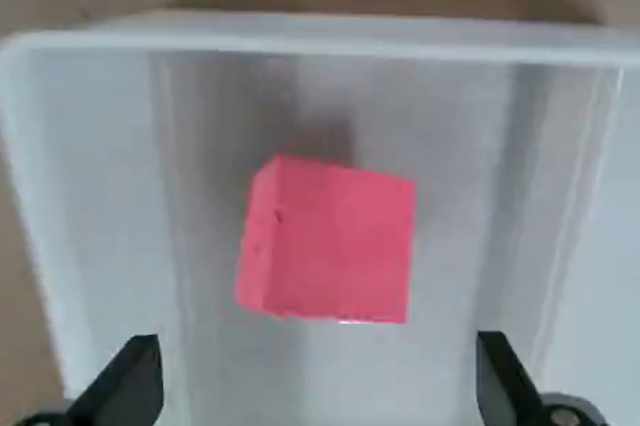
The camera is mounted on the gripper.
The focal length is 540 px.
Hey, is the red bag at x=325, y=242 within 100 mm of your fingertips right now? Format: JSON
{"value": true}
